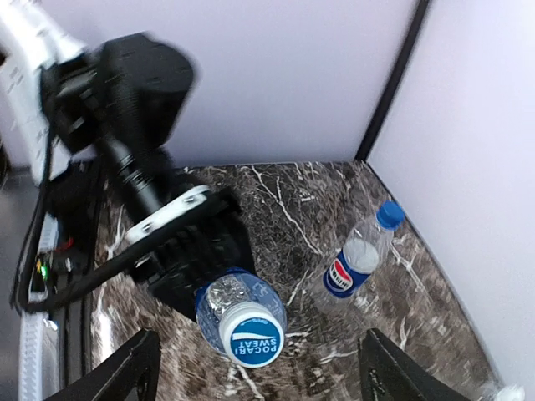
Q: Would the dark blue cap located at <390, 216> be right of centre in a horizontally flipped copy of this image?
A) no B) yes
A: A
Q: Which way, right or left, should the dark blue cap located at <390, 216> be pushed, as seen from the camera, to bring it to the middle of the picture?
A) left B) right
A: A
